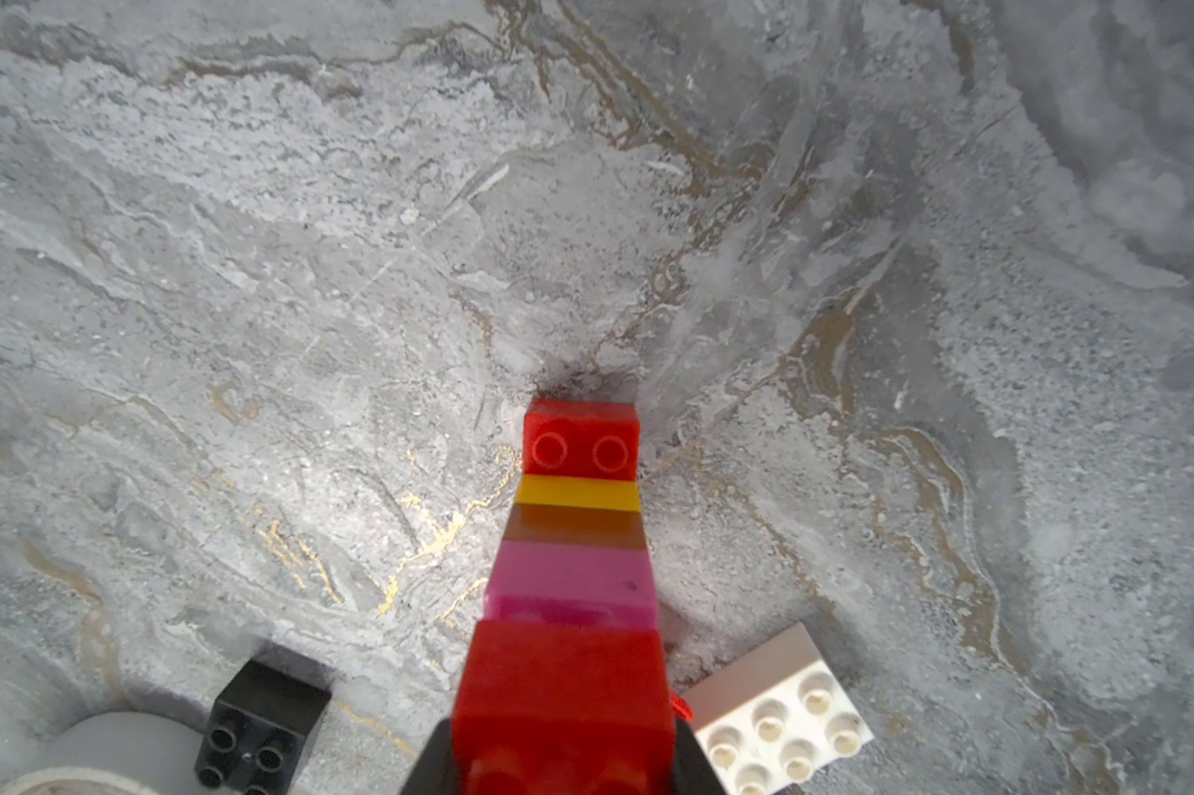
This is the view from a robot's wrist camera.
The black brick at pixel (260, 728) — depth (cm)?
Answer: approx. 17.6 centimetres
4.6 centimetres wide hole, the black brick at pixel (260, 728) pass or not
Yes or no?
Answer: yes
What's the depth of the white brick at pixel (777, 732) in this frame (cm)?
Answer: approx. 16.7 centimetres
